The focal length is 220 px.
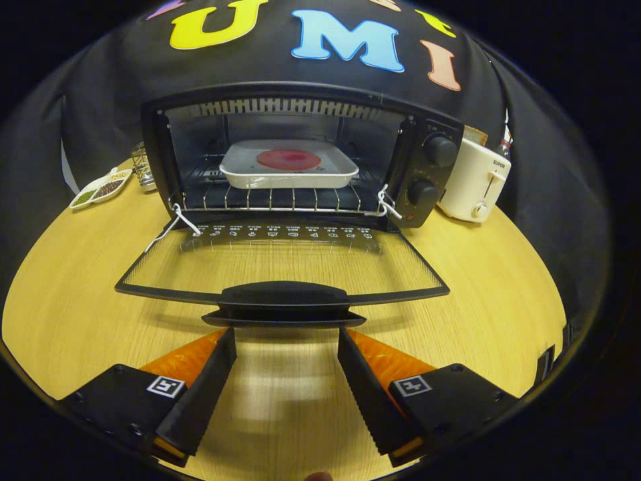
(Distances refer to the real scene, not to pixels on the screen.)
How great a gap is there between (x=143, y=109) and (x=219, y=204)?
149 mm

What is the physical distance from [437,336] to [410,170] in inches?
7.76

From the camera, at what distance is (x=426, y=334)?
0.536 feet

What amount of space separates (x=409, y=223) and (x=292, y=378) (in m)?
0.245

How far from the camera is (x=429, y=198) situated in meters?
0.232

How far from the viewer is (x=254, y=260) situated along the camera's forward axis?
204 millimetres

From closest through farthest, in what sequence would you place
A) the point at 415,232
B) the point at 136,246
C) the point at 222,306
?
1. the point at 222,306
2. the point at 136,246
3. the point at 415,232

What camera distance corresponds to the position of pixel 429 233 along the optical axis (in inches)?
11.12

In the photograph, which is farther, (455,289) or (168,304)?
(455,289)

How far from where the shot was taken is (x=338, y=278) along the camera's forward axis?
20.2cm

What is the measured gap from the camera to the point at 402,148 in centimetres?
19.5

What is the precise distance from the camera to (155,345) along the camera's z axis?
0.356 ft

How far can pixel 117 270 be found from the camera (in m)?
0.152

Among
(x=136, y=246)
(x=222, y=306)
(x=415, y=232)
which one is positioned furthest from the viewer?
(x=415, y=232)

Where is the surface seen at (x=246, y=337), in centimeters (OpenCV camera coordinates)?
(-5.5, 8.6, 14.3)

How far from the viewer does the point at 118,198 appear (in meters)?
0.257

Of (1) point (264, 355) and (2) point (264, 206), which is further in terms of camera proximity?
(2) point (264, 206)

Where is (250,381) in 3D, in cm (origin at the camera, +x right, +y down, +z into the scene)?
(-4.6, 11.6, 11.5)

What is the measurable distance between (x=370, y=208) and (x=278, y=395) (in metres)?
0.228

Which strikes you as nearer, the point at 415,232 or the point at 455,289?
the point at 455,289

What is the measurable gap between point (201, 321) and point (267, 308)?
0.069m

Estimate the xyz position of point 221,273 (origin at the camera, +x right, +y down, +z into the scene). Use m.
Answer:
(-0.091, 0.036, 0.183)

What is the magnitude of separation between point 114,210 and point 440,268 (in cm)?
49.8
